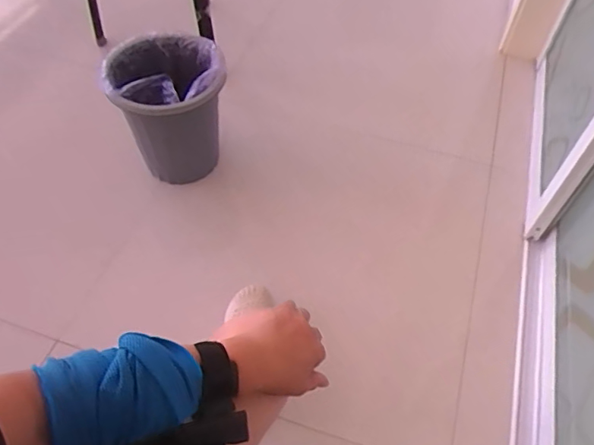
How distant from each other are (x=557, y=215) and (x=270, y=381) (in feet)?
2.786

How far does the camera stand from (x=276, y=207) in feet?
4.244

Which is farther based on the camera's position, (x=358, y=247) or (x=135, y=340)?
(x=358, y=247)

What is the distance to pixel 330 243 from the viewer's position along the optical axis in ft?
4.262

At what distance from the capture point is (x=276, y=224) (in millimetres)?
1292

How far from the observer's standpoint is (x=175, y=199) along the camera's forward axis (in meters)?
1.297

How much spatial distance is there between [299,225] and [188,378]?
0.844 meters

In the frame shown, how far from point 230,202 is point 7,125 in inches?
21.96

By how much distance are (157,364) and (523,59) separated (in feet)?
5.076

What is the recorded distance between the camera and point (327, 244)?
4.262 feet

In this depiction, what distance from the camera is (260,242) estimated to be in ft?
4.227

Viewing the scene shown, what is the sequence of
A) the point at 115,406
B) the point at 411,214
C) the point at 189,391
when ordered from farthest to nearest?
the point at 411,214 → the point at 189,391 → the point at 115,406

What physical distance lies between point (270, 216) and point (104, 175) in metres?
0.417

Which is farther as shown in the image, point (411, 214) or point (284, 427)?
point (411, 214)

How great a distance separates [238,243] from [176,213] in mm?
173

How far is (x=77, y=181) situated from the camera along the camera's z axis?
123.3 centimetres

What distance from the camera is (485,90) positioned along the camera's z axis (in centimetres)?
178.5

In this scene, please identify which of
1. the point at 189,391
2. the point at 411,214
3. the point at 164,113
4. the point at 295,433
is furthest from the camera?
the point at 411,214

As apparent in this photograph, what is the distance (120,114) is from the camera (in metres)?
1.143

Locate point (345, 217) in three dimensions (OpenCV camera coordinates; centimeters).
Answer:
(12.3, -1.3, 130.5)

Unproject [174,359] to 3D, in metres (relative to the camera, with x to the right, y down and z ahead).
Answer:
(-0.113, 0.127, 0.474)

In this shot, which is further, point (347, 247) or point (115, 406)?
point (347, 247)

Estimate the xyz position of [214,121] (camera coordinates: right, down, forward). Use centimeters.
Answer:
(-18.4, -22.5, 114.5)
